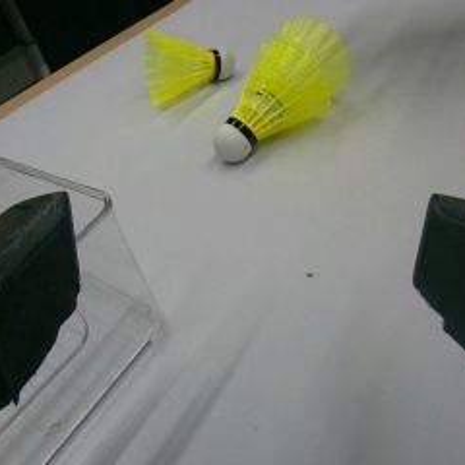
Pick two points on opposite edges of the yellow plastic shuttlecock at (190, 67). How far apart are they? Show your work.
Physical size ≈ 8.0 cm
Edges: (146, 67), (233, 67)
Apparent size = 233 - 146 = 87 px
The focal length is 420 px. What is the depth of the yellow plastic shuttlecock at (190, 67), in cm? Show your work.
Distance = focal length × physical size / apparent size = 420 × 8.0 / 87 = 38.6 cm
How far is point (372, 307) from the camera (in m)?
0.187
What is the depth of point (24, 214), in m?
0.085
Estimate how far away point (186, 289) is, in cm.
21.8
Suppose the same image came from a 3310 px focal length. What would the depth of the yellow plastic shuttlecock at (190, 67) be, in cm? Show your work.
Distance = focal length × physical size / apparent size = 3310 × 8.0 / 87 = 304.4 cm
